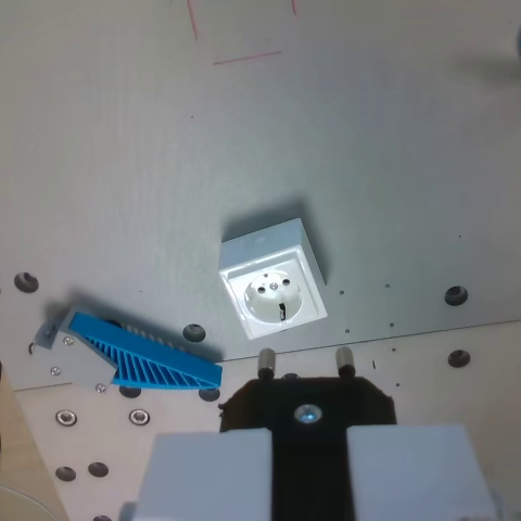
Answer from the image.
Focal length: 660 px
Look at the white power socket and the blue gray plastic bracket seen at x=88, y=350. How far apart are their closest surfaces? 6.0cm
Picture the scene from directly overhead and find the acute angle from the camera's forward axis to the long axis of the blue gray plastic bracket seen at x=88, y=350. 71 degrees
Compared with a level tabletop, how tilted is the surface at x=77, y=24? 0 degrees
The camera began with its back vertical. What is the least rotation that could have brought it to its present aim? 62 degrees
